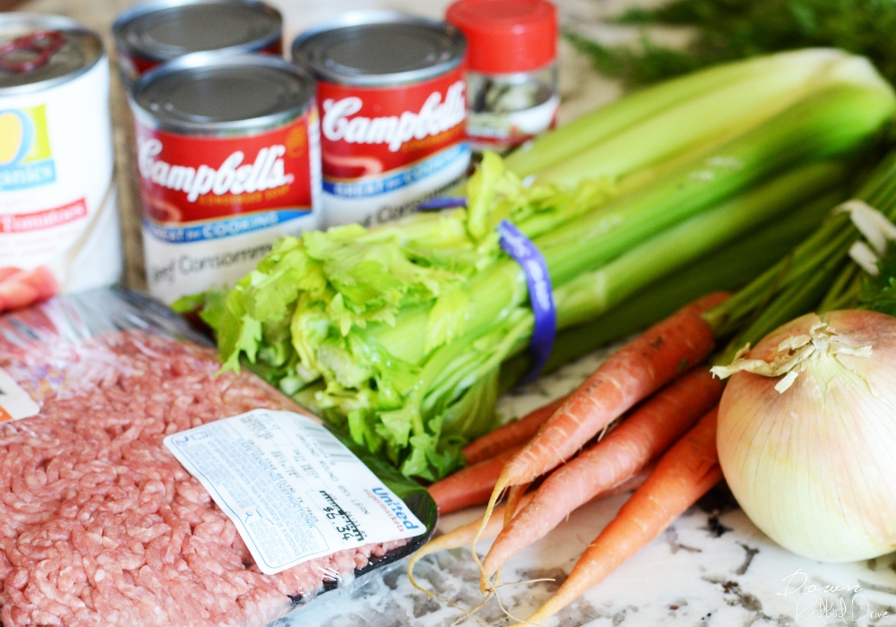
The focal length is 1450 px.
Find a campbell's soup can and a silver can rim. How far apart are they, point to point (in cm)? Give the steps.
Campbell's soup can: at (222, 166), depth: about 50.2 cm
Silver can rim: at (220, 125), depth: about 49.5 cm
Offset across the image: about 1.3 cm
Depth offset = 50.2 - 49.5 = 0.7 cm
Distance = sqrt(offset across the image^2 + depth offset^2) = sqrt(1.3^2 + 0.7^2) = 1.5 cm
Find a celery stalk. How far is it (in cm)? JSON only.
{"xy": [710, 116], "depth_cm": 61.9}
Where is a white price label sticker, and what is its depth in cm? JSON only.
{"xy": [291, 486], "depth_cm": 44.6}
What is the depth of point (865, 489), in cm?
43.2
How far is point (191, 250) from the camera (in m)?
0.521
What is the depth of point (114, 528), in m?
0.426
